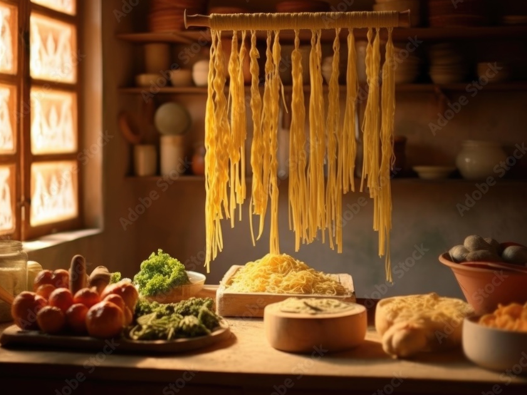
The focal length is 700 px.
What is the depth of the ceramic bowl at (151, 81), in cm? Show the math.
Endpoints: (135, 80), (167, 80)
True span ≈ 21.4 cm
Span in pixels = 167 - 135 = 32 px
Depth = focal length × true span / span in pixels = 700 × 21.4 / 32 = 468.1 cm
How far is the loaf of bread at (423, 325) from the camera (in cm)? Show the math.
Endpoints: (374, 321), (472, 311)
True span ≈ 29.6 cm
Span in pixels = √((472 - 374)² + (321 - 311)²) = 99 px
Depth = focal length × true span / span in pixels = 700 × 29.6 / 99 = 209.3 cm
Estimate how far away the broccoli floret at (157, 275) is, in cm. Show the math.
Endpoints: (135, 285), (182, 263)
True span ≈ 20.3 cm
Span in pixels = √((182 - 135)² + (285 - 263)²) = 52 px
Depth = focal length × true span / span in pixels = 700 × 20.3 / 52 = 273.3 cm
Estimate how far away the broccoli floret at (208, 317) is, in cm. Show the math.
Endpoints: (199, 309), (218, 326)
True span ≈ 8.5 cm
Span in pixels = √((218 - 199)² + (326 - 309)²) = 25 px
Depth = focal length × true span / span in pixels = 700 × 8.5 / 25 = 238.0 cm
